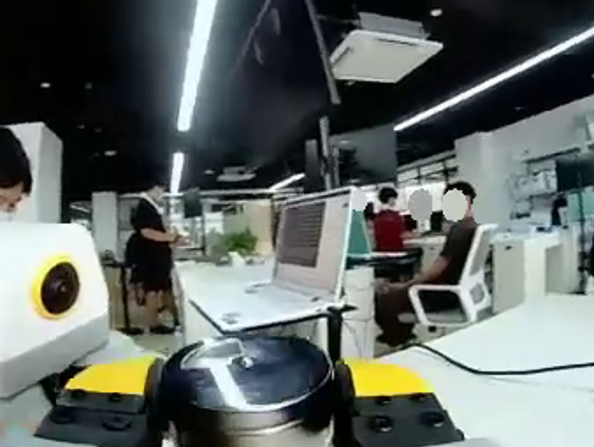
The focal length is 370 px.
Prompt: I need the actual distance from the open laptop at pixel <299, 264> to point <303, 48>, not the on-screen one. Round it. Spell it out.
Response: Fifty-two centimetres

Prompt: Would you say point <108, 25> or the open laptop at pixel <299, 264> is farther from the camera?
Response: Point <108, 25>

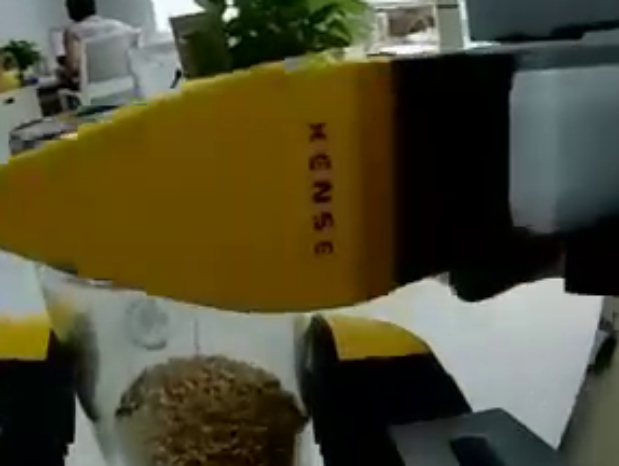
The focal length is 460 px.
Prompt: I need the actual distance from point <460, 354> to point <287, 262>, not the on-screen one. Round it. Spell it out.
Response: Thirty-one centimetres

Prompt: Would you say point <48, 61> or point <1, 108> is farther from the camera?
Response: Point <48, 61>

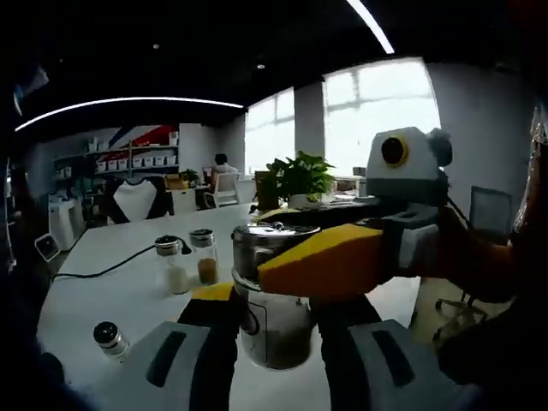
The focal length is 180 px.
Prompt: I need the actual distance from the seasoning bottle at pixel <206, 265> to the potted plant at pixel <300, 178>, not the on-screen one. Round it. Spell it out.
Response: Sixty-nine centimetres

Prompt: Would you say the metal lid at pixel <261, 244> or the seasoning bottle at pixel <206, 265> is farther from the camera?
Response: The seasoning bottle

